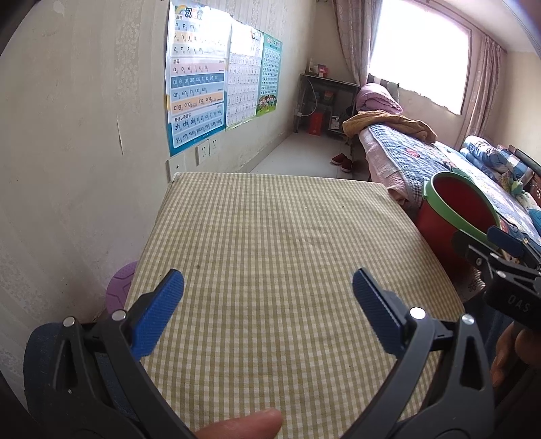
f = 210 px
Q: The surface at (268,112) or the surface at (403,235), farther from camera?
A: the surface at (268,112)
Q: From this vantage point, how far off is the surface at (386,97)?
A: around 1648 mm
Q: If you measured straight from the surface at (268,112) to the surface at (166,68) with a ruler, what would you get?
A: around 1061 mm
Q: Give me the range from the camera to the surface at (239,192).
A: around 429 mm
Q: Q: distance between the surface at (239,192) and the surface at (403,235)?
A: around 358 mm
